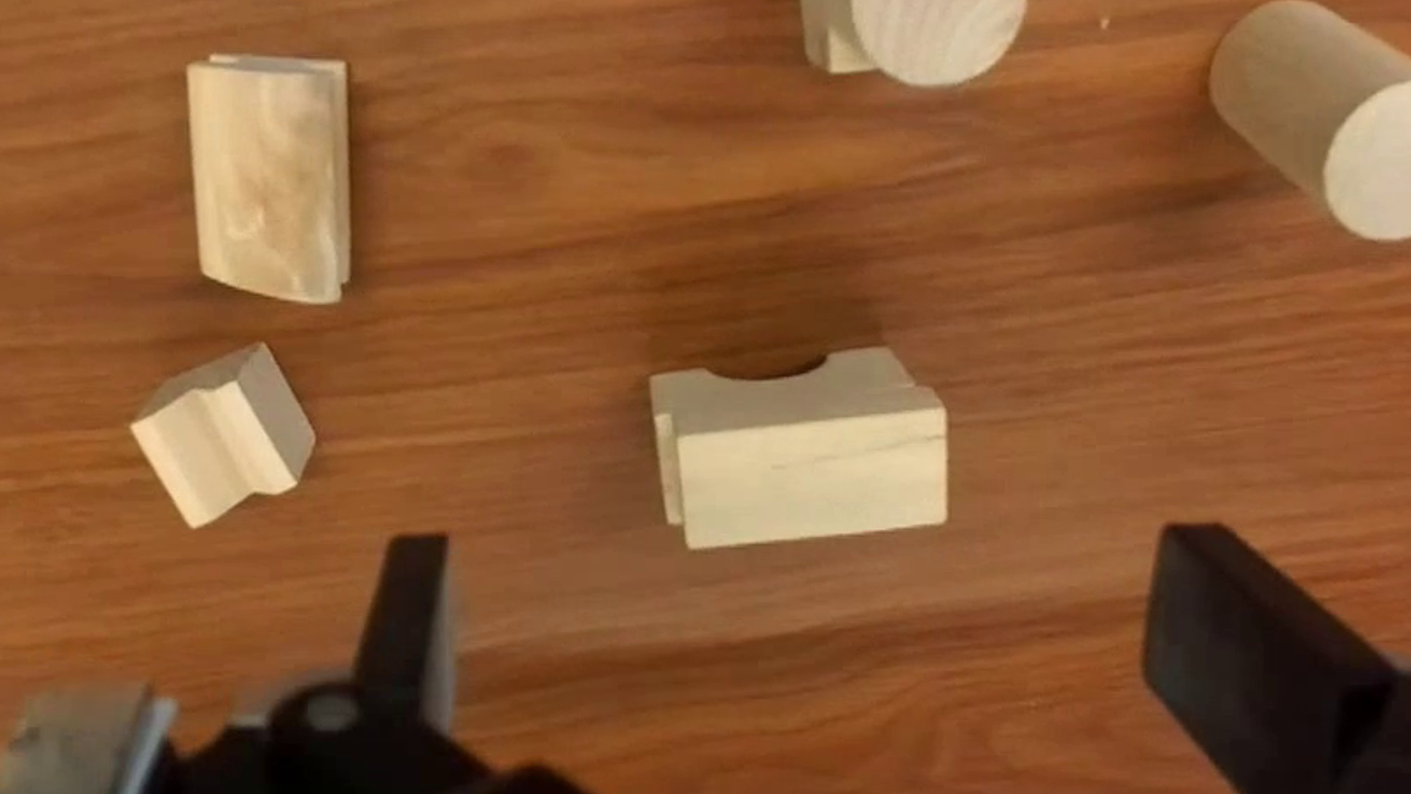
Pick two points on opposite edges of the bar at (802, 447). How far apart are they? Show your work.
Actual size: about 3.9 cm
Endpoints: (795, 377), (813, 537)
Apparent size = sqrt((813 - 795)^2 + (537 - 377)^2) = 161 px
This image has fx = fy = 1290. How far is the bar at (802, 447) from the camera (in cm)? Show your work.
Distance from the camera = focal length * actual size / apparent size = 1290 * 3.9 / 161 = 31.2 cm
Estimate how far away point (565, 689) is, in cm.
37.4
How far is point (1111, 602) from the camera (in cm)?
36.2
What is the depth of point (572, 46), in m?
0.305
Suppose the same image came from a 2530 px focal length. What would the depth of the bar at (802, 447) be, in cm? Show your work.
Distance from the camera = focal length * actual size / apparent size = 2530 * 3.9 / 161 = 61.3 cm
